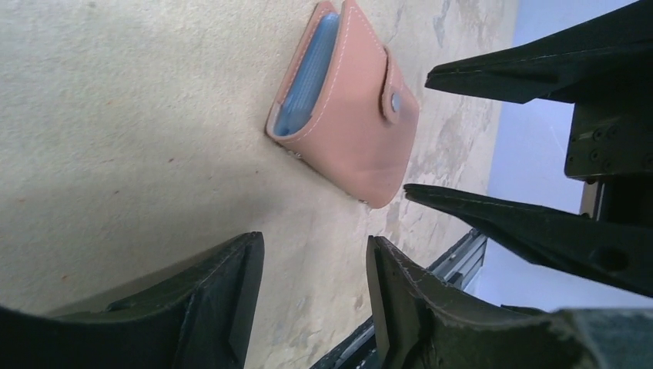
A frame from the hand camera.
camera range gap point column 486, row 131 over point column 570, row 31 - 39 cm
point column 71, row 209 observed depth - 9 cm
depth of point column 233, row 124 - 13 cm
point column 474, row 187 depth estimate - 53 cm
